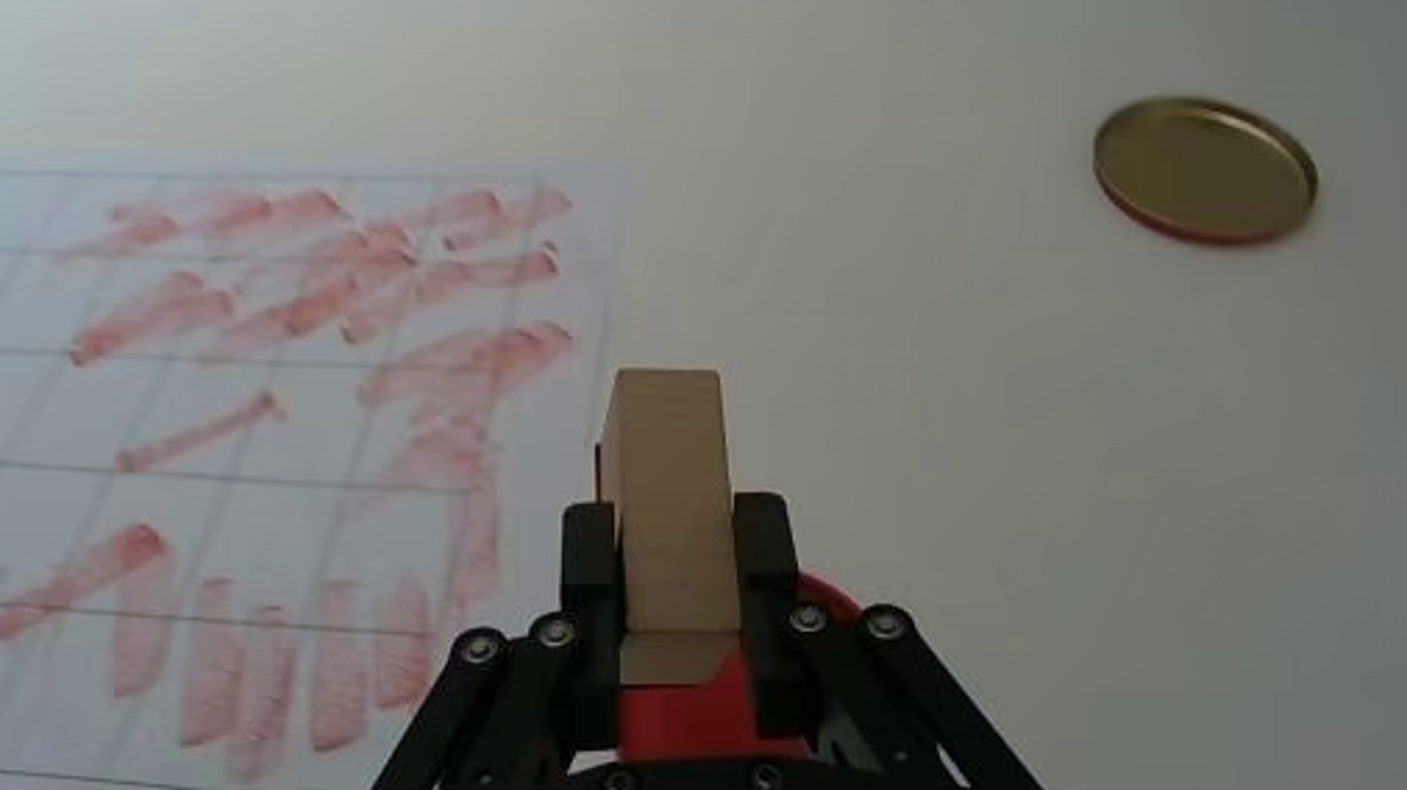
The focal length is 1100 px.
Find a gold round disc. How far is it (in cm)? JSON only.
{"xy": [1205, 171], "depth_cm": 36.0}
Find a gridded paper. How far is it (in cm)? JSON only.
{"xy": [179, 393], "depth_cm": 32.0}
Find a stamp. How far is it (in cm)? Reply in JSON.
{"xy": [671, 507], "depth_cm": 17.0}
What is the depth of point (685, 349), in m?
0.324
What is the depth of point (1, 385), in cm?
32.6
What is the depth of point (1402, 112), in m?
0.379
